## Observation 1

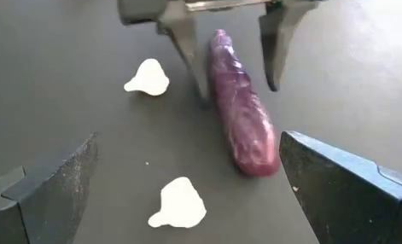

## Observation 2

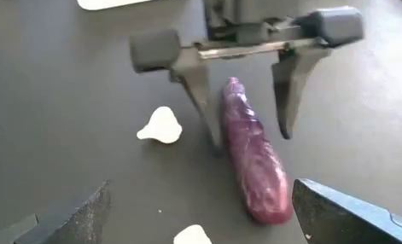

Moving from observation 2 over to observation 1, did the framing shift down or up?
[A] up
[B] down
B
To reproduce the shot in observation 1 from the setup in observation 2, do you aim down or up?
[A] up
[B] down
B
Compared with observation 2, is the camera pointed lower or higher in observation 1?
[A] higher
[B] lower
B
